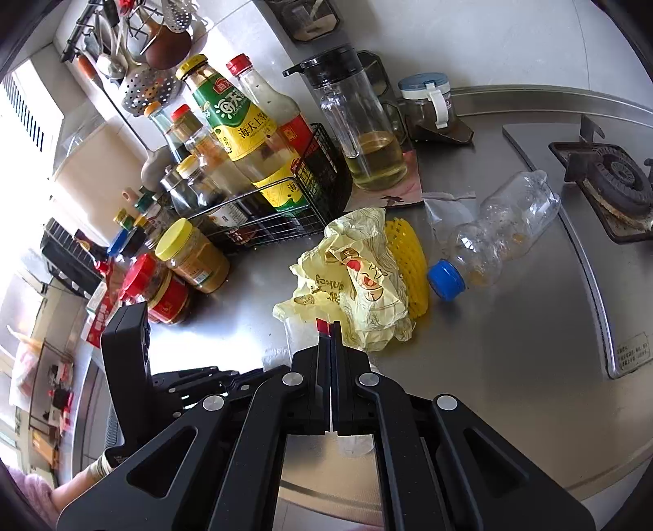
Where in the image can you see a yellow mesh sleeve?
(414, 262)

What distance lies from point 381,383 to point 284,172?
249mm

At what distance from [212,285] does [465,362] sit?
34.7 cm

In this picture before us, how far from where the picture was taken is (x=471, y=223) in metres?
0.178

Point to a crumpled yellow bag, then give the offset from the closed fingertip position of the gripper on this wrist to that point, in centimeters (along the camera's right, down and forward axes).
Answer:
(359, 282), offset (2.4, -2.6, 5.5)

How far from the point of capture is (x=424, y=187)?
11.77 inches

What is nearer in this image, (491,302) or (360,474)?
(360,474)

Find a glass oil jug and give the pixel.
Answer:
(367, 139)

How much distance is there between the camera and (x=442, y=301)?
0.675 feet

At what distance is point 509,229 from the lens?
6.19 inches

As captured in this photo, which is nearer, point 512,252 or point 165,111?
point 512,252

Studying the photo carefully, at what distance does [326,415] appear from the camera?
0.069 m

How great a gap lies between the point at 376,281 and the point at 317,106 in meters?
0.303

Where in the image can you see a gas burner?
[612,180]

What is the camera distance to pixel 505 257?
16.0cm

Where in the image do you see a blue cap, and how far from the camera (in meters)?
(447, 280), 0.173 meters

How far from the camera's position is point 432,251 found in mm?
240

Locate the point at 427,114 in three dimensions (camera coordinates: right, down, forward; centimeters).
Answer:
(15.7, -23.9, 31.4)

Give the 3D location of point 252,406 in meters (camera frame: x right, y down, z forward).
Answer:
(-0.022, 0.041, 0.064)

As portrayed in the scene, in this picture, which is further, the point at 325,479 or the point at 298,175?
the point at 298,175

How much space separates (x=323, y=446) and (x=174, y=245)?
0.986 feet

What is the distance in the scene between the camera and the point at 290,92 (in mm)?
309
